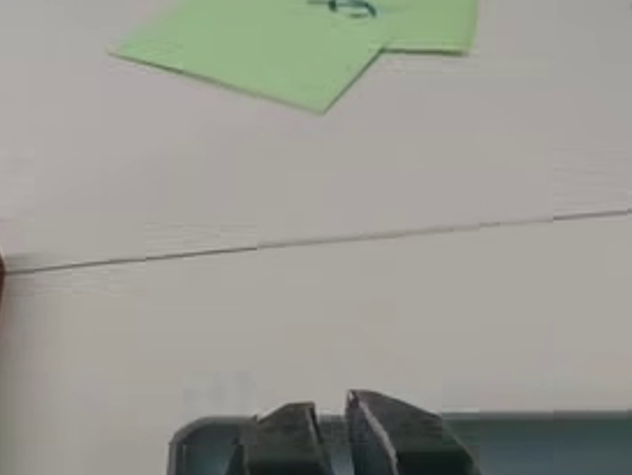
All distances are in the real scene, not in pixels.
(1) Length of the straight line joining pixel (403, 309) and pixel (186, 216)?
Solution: Just about 59 mm.
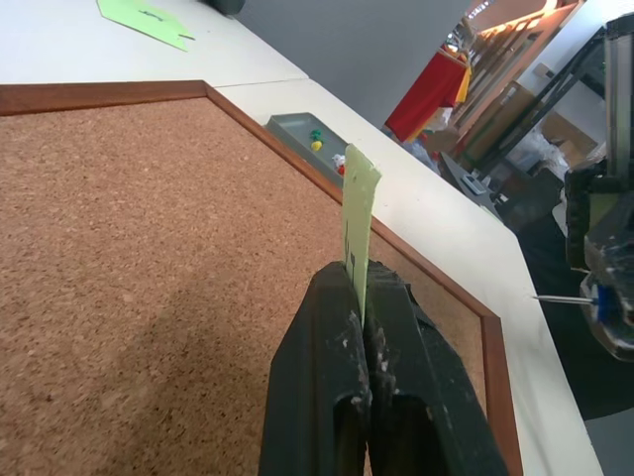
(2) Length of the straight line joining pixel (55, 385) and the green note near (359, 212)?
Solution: Just about 90 mm.
